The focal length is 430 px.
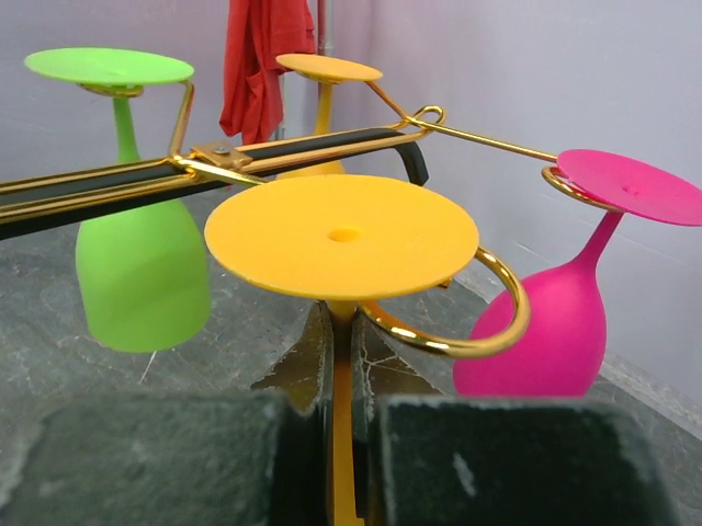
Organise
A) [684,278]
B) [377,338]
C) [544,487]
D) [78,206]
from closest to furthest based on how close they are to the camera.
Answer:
1. [544,487]
2. [377,338]
3. [78,206]
4. [684,278]

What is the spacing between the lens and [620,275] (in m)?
0.44

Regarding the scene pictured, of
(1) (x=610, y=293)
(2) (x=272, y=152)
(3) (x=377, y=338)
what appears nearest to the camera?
(3) (x=377, y=338)

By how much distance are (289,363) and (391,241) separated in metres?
0.04

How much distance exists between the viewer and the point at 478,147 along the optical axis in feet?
1.73

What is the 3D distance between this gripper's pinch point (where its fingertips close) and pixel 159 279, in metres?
0.15

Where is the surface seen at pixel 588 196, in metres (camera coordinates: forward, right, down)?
(0.198, 0.111, -0.032)

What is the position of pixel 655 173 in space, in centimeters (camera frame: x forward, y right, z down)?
(22.2, 15.9, -4.8)

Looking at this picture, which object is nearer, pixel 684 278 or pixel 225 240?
pixel 225 240

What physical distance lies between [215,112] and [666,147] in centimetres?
71.9

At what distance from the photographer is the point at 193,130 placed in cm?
80.5

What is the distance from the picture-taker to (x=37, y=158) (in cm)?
67.1

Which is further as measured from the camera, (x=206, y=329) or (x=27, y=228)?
(x=206, y=329)

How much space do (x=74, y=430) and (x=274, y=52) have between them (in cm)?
48.1

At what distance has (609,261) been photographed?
1.462 ft

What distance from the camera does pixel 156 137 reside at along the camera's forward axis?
76.9 centimetres

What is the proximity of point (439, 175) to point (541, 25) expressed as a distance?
21.0cm

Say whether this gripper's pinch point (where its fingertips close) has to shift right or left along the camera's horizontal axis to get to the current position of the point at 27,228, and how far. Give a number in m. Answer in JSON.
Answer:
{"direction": "left", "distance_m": 0.092}

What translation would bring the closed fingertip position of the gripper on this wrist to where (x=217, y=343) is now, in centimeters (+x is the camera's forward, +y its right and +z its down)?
(31.2, -14.2, 6.9)

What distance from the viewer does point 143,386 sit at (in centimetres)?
40.6

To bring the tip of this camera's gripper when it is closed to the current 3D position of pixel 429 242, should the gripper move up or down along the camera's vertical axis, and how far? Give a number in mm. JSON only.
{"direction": "up", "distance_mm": 23}

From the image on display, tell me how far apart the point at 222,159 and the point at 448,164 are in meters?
0.45

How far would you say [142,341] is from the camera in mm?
270

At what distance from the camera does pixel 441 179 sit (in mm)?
584

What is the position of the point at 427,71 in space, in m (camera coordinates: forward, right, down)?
(0.554, 0.099, -0.251)

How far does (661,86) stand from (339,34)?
1.504 ft

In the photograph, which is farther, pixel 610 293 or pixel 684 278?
pixel 610 293
